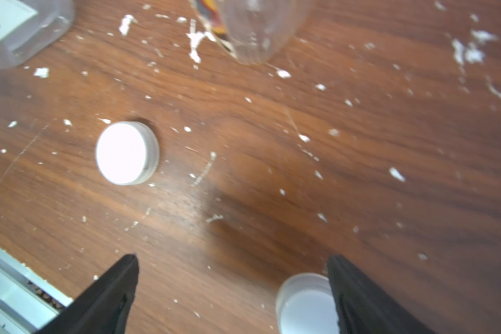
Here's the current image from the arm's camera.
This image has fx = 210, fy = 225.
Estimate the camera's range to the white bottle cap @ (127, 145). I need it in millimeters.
141
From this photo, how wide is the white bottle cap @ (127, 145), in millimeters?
43
